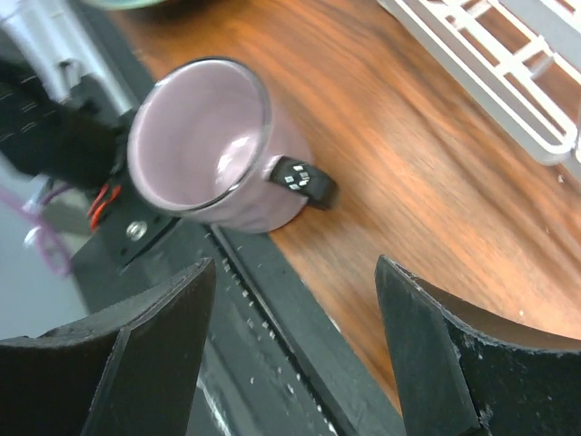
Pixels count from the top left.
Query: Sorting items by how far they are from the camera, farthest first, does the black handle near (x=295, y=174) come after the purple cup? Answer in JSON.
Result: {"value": "yes"}
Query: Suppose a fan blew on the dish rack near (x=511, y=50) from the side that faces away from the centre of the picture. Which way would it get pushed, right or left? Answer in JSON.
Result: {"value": "left"}
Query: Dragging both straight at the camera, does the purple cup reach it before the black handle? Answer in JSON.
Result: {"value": "no"}
